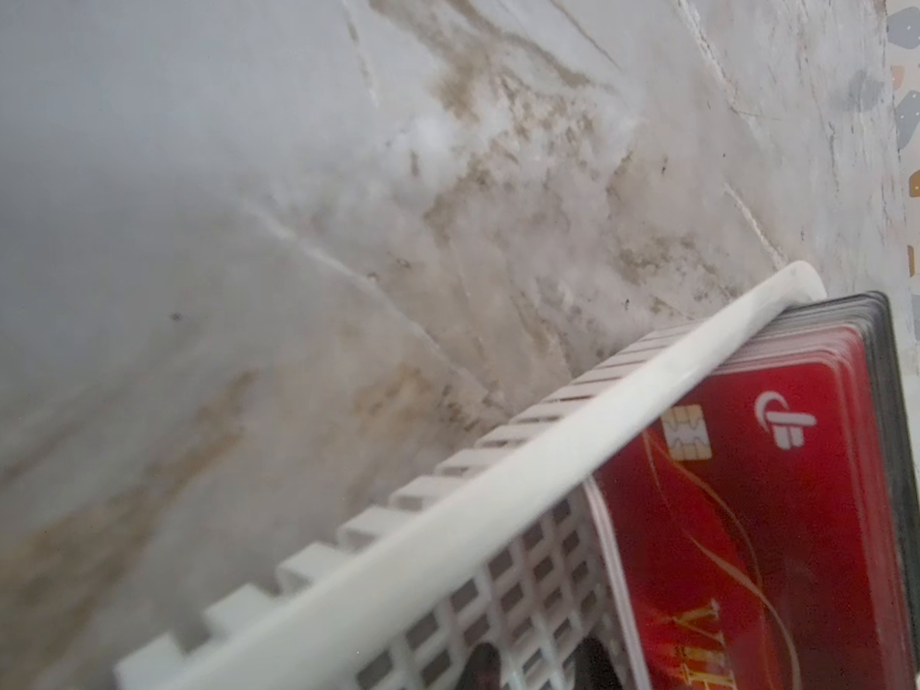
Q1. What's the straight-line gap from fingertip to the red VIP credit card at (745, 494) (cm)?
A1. 4.8 cm

